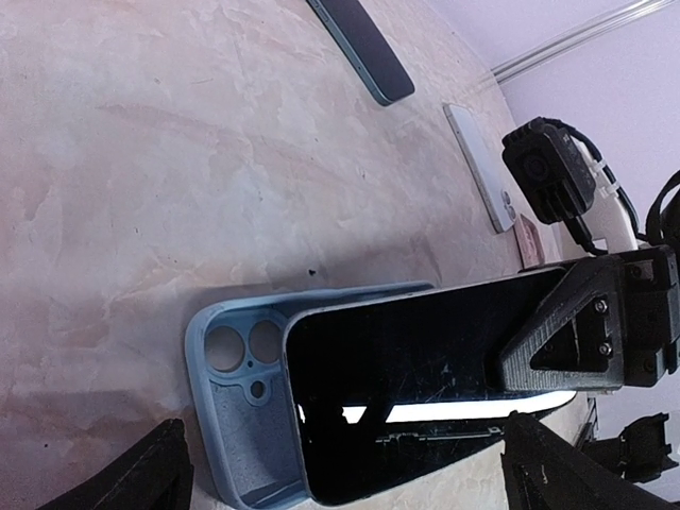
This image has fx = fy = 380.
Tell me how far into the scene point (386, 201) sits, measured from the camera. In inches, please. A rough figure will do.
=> Somewhere near 9 in.
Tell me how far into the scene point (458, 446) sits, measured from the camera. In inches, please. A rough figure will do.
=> Somewhere near 5 in.
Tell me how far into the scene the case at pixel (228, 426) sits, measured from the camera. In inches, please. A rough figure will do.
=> Somewhere near 5 in.
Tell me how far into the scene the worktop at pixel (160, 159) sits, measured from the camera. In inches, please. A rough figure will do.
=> Somewhere near 5 in.
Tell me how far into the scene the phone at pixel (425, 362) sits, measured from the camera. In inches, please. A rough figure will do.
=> Somewhere near 5 in.
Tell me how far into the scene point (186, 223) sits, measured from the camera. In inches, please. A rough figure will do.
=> Somewhere near 5 in.
